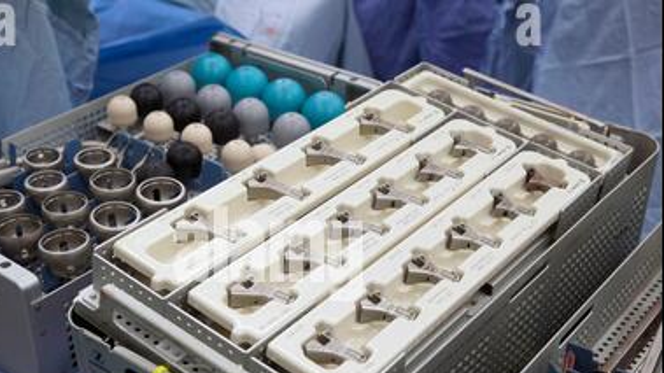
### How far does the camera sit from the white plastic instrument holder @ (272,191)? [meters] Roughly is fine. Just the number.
1.15

